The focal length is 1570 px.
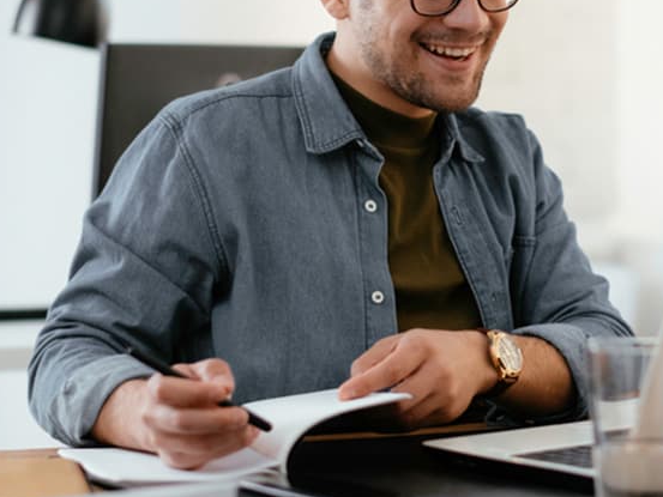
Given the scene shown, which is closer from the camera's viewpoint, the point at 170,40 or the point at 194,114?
the point at 194,114

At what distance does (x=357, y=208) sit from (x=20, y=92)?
253 cm

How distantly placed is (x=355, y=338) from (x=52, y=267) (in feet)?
8.23

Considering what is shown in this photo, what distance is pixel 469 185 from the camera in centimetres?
177

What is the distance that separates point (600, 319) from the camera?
5.70ft

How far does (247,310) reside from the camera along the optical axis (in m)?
1.62

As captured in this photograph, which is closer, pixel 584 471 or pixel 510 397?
pixel 584 471

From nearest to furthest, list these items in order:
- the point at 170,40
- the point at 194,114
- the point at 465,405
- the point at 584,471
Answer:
the point at 584,471
the point at 465,405
the point at 194,114
the point at 170,40

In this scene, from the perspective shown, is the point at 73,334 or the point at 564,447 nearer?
the point at 564,447

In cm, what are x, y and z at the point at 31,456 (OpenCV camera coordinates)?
(-25, 18, 136)

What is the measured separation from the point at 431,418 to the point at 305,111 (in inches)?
16.9

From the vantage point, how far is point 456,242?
173 cm

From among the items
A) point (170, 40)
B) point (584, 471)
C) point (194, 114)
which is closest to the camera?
point (584, 471)

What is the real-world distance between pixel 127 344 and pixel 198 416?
38cm

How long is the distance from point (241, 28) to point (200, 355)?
2.24 m

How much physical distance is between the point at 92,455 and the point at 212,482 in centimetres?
20

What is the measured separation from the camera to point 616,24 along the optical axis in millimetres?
5045

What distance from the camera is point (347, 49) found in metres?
1.77

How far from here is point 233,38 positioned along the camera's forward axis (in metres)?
3.81

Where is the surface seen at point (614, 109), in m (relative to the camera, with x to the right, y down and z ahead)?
(0.92, -0.45, 5.07)

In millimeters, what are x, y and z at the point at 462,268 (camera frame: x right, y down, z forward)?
(144, 23, 1724)

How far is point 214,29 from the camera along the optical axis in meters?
3.80

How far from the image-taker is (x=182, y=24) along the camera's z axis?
3.79 metres
